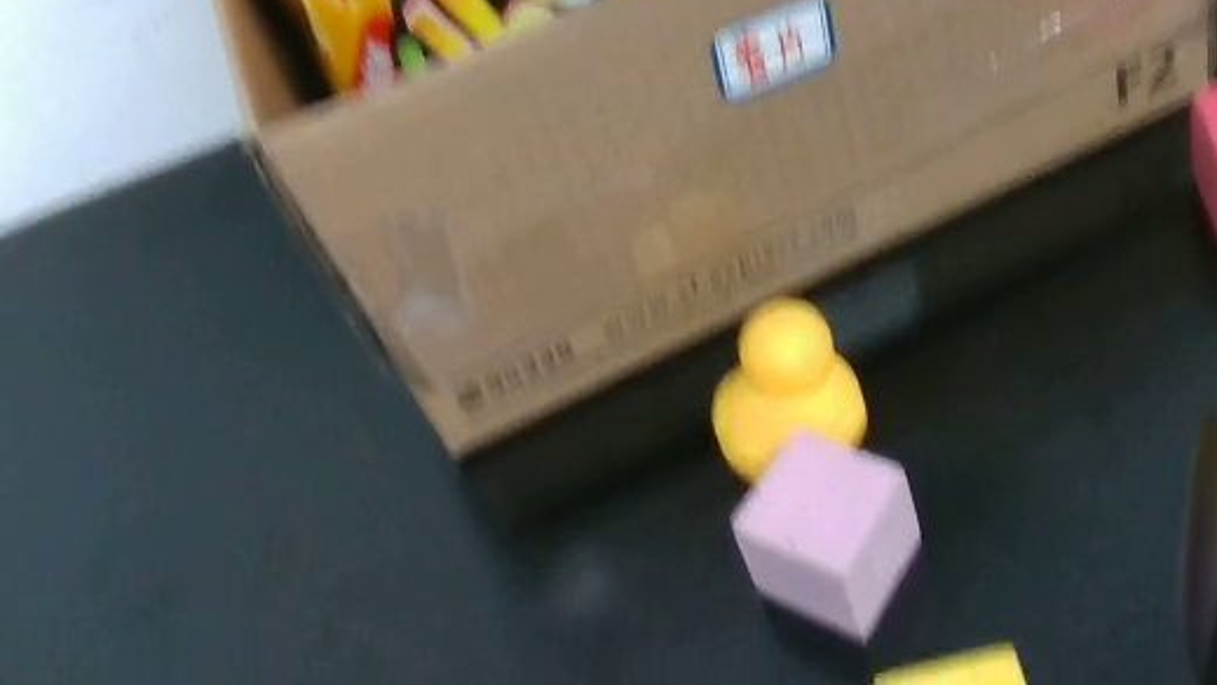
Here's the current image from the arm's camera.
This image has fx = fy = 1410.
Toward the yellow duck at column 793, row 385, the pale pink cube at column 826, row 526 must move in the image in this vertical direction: up.
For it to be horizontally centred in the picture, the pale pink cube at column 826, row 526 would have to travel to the left.
